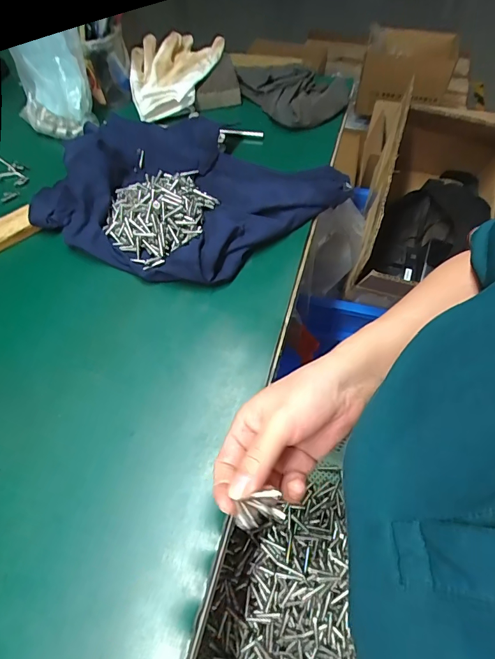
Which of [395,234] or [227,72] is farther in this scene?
[395,234]

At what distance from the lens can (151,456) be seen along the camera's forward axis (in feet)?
1.063

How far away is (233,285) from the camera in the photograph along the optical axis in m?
0.408

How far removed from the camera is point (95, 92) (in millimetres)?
567

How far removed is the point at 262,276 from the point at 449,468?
0.279 meters

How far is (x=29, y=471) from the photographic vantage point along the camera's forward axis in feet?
1.059

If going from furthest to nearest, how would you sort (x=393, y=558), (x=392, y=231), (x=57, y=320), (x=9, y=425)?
(x=392, y=231), (x=57, y=320), (x=9, y=425), (x=393, y=558)

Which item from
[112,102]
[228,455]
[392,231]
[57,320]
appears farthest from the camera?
[392,231]

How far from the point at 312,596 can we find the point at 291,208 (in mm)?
388

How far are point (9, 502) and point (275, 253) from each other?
331 mm

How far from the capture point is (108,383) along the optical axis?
1.180 feet

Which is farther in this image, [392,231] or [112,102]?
[392,231]

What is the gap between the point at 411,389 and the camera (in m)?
0.214

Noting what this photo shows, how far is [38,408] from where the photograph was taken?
0.352 metres

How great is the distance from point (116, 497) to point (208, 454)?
7.8 centimetres

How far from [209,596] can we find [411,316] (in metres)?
0.256

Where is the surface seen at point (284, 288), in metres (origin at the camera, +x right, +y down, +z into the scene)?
(0.038, -0.043, 0.409)

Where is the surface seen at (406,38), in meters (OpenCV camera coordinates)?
(0.549, -1.008, 1.351)

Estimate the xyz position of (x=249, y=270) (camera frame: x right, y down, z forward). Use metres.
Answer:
(0.002, -0.063, 0.416)

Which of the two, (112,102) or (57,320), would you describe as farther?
(112,102)

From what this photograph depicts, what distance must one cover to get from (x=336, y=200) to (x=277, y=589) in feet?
1.379

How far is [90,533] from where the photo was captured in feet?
0.970

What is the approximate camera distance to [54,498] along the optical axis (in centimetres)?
31.0
